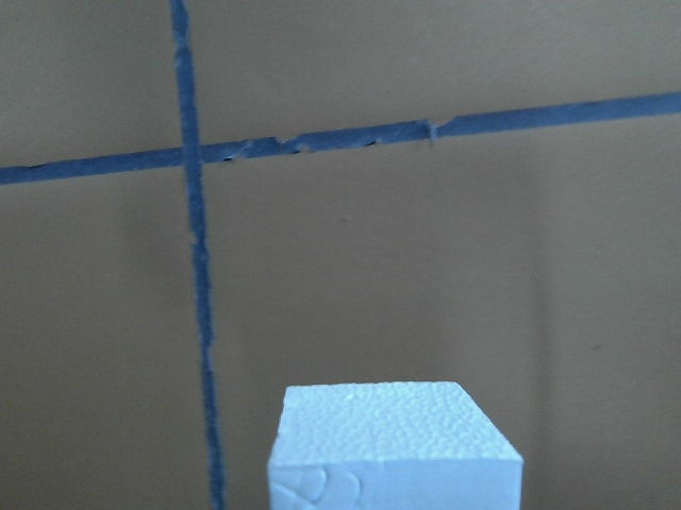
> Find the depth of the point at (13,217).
about 28.0 centimeters
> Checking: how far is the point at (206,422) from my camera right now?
about 26.2 centimeters
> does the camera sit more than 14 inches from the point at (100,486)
no
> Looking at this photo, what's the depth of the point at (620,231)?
about 23.3 centimeters
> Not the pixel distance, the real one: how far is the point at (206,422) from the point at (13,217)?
about 16.1 centimeters
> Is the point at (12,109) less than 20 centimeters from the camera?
no
